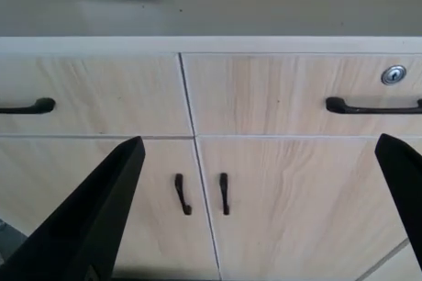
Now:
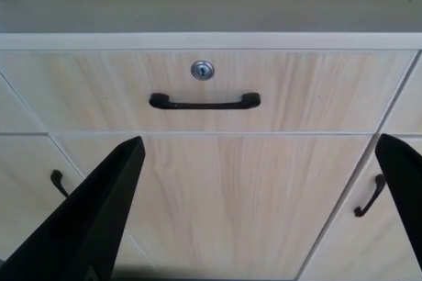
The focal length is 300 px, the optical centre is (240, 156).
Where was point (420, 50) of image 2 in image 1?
out of view
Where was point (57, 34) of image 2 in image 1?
[266, 36]
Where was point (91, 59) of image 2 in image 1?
[286, 62]
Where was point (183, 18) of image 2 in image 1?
[393, 21]
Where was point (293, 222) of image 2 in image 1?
[390, 226]
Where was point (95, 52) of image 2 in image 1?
[295, 55]
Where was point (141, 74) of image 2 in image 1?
[329, 78]
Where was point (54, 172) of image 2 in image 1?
[177, 176]
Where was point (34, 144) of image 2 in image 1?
[173, 148]
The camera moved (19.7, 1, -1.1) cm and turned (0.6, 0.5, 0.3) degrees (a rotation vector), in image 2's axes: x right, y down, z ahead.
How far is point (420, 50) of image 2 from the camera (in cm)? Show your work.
Same point in image 1: out of view, so can't triangulate
Estimated depth ≈ 31.4 cm
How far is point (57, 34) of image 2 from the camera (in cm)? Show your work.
Same point in image 1: (266, 36)
Lens distortion: small
With the camera's turn undone = (266, 36) rotated by (-0.6, -0.5, -0.3) degrees = (263, 40)
Disparity in x = 263 − 57 = 206 px
Pixels from centre = 263 − 240 = 23 px
Depth = (focal length × move right − pixels from centre × move ahead) ÷ disparity = (300 × 19.7 − 23 × (-1.1)) ÷ 206 = (5910 − (-25.3)) ÷ 206 = 5935.3 ÷ 206 = 28.8 cm
